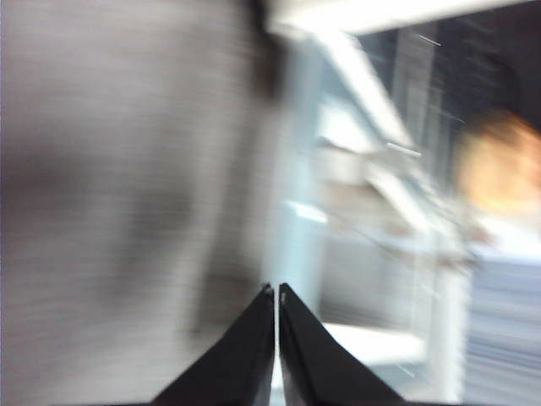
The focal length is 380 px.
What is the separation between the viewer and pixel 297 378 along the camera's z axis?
0.254 ft

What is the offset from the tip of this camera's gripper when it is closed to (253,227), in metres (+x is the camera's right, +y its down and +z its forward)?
(-0.014, -0.016, 0.084)

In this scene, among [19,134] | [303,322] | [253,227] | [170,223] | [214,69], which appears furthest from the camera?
[253,227]

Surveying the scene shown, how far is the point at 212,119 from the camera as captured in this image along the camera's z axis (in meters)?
0.182

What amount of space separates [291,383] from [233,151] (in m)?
0.129

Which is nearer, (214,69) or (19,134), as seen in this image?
(19,134)

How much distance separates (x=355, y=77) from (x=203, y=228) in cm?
11.8

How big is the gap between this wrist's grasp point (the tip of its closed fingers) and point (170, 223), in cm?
6.2

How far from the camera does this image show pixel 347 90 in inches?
8.38

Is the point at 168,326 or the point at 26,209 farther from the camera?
the point at 168,326

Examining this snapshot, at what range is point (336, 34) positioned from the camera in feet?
0.600

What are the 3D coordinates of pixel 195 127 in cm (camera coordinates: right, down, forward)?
(-3.7, -3.4, 17.3)

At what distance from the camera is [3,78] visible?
0.360 ft

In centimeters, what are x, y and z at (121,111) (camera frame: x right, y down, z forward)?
(-5.7, -3.4, 14.2)

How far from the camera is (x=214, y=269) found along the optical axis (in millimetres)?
181

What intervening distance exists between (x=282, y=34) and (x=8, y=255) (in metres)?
0.144

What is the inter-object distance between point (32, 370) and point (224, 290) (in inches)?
3.39

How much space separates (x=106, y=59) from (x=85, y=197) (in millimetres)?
50

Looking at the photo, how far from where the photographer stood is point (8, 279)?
0.110 meters

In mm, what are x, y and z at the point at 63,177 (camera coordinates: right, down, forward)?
(-68, -8, 123)

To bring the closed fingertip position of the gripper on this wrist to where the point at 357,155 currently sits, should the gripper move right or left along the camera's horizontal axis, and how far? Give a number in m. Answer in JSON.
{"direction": "right", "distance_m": 0.050}

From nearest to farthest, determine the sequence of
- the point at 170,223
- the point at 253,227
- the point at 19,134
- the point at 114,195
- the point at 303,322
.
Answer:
the point at 303,322, the point at 19,134, the point at 114,195, the point at 170,223, the point at 253,227

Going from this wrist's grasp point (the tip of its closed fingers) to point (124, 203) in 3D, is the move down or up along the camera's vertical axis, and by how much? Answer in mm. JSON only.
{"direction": "up", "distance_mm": 30}

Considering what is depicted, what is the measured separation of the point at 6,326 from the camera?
109mm

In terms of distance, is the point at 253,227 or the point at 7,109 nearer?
the point at 7,109

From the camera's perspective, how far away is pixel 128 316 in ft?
0.469

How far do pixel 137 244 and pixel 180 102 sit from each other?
63 mm
